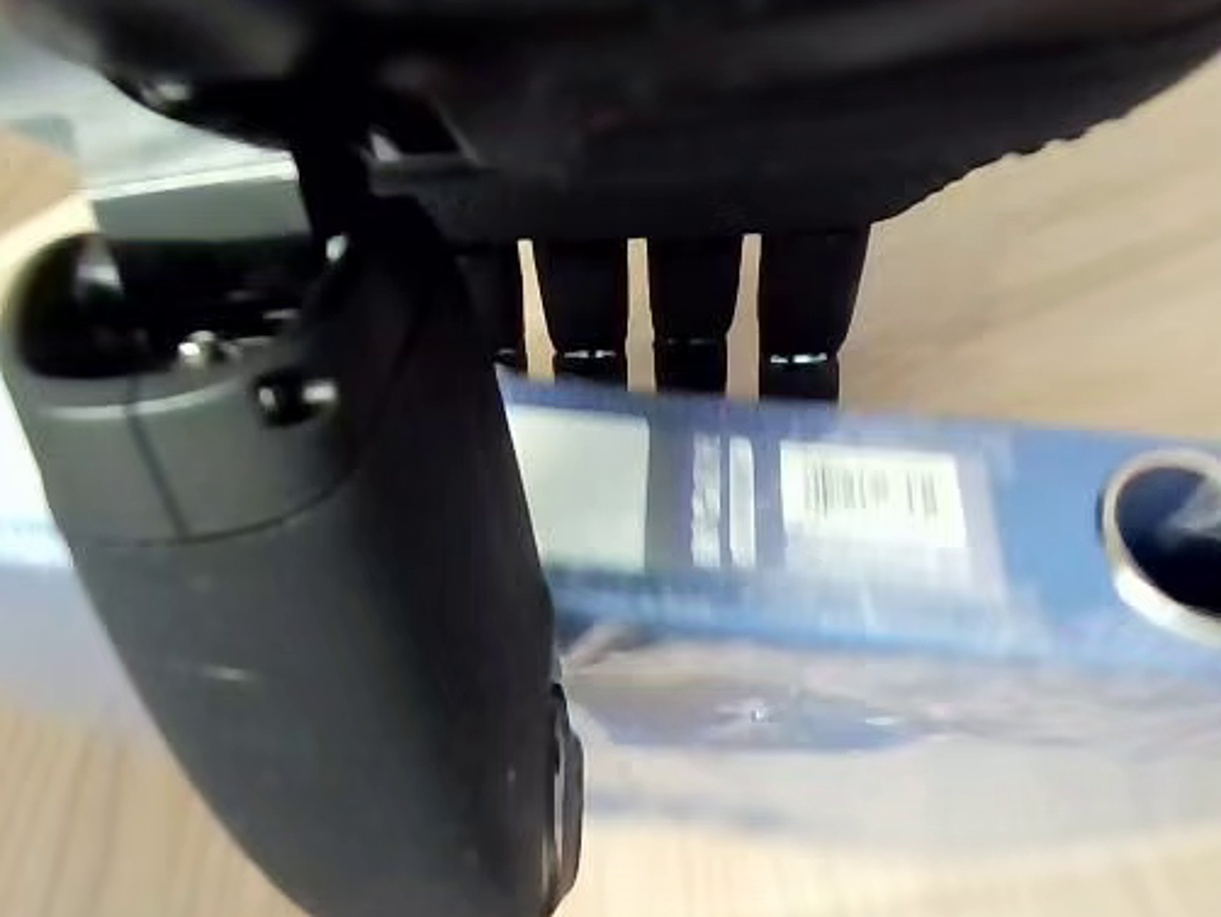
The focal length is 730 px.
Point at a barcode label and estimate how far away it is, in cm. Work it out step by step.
Pixel: (845, 492)
Endpoints: (781, 490), (960, 503)
Span in the image = sqrt((960 - 781)**2 + (503 - 490)**2) = 179 px
Real span ~ 2.4 cm
Depth = focal length * real span / span in the image = 730 * 2.4 / 179 = 9.8 cm
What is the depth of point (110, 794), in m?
0.246
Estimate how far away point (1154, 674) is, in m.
0.097
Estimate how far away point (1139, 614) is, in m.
0.096
